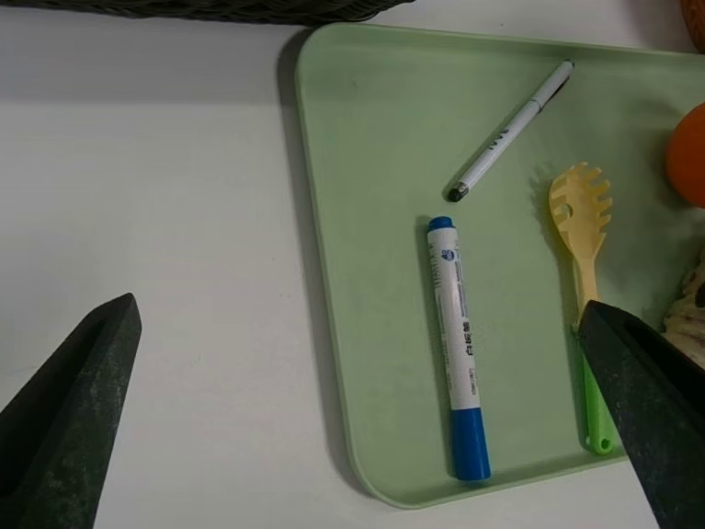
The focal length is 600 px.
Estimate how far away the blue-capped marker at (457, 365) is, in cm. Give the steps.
Actual size ≈ 14.4 cm
Opposite edges: (438, 217), (473, 480)
Size in the image = √((473 - 438)² + (480 - 217)²) = 265 px
Distance = focal length × actual size / size in the image = 600 × 14.4 / 265 = 32.6 cm
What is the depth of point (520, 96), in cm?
37.9
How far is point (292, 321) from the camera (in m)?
0.31
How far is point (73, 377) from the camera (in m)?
0.10
